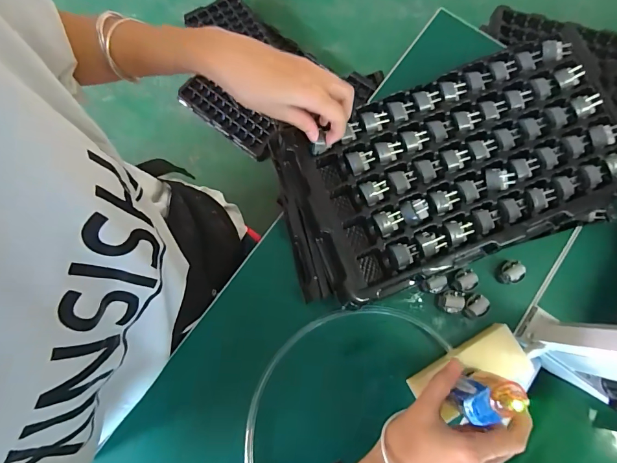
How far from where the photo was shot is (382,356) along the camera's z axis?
417 millimetres

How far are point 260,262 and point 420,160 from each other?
216 mm

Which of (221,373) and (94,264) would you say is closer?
(94,264)

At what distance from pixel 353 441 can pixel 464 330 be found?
0.560ft

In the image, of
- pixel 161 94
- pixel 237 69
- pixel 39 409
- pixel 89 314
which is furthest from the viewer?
pixel 161 94

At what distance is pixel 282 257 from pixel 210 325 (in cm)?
11.1

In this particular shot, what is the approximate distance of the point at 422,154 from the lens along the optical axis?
1.314 feet

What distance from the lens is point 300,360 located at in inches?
17.13

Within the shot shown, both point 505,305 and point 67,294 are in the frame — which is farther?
point 505,305

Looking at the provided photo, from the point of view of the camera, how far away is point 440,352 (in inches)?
15.89

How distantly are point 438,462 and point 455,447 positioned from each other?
0.019 m

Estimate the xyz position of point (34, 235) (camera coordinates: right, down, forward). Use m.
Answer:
(-0.150, 0.002, 0.209)

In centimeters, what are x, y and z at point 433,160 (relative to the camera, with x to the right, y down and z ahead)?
(13.8, -7.8, 40.3)

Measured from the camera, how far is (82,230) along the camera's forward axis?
0.237 metres

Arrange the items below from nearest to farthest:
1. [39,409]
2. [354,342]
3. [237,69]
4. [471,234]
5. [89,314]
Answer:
[39,409] < [89,314] < [237,69] < [471,234] < [354,342]

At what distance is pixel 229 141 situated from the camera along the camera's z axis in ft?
4.145

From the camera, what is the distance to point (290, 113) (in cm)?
35.4

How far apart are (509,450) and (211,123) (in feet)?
4.020

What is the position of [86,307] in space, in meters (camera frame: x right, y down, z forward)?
(-0.145, 0.049, 0.248)

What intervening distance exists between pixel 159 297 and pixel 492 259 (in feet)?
1.182

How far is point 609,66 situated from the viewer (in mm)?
570

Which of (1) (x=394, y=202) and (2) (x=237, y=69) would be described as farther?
(1) (x=394, y=202)

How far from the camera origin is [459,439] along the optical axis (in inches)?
12.08
